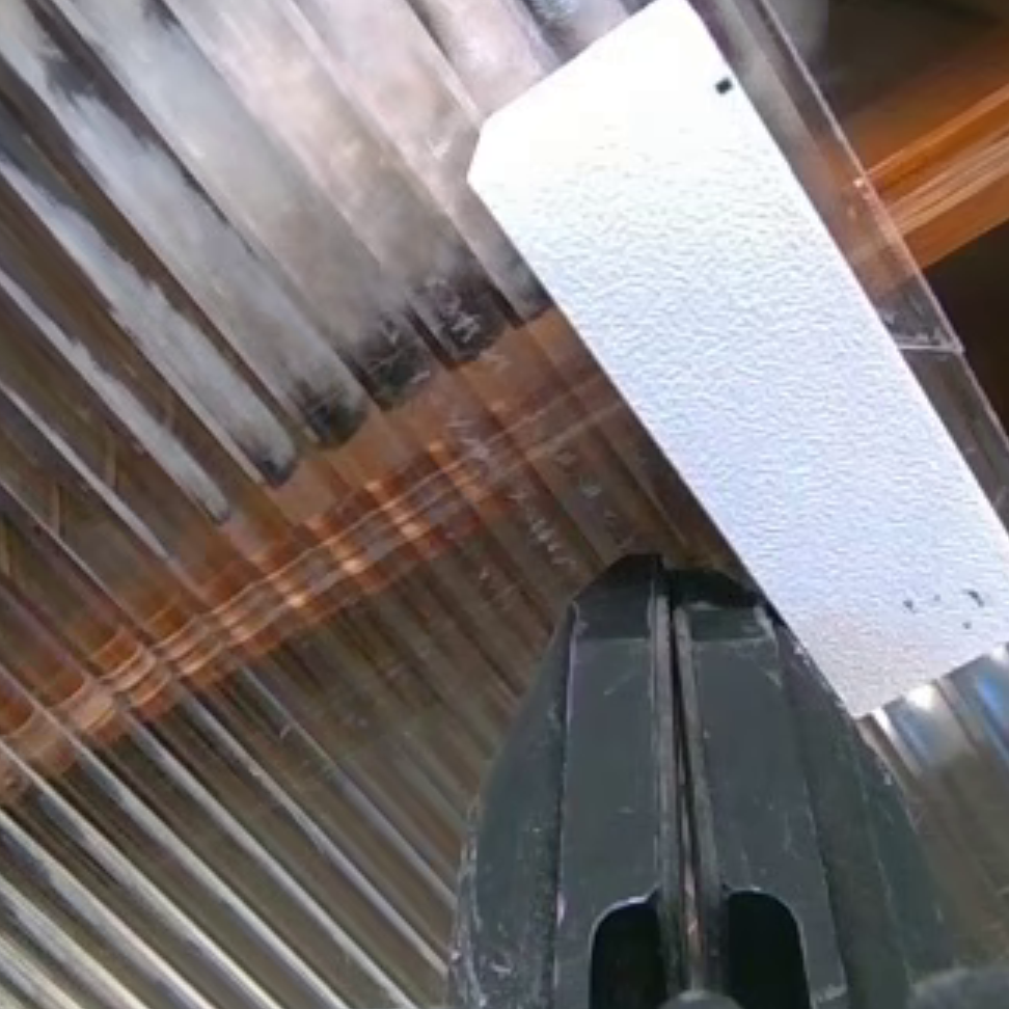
Input: How wide do my fingers need to spread to hold the white rectangular handle (m)? A rough figure will do.
Output: ~0.02 meters.
Input: I'd like the real length of the white rectangular handle, please. (Unit: m) A rough figure will do.
Output: ~0.06 meters.
Input: Tell me how far into the scene the white rectangular handle sits, measured from the camera. (Unit: m) A rough figure will do.
Output: ~0.09 meters.
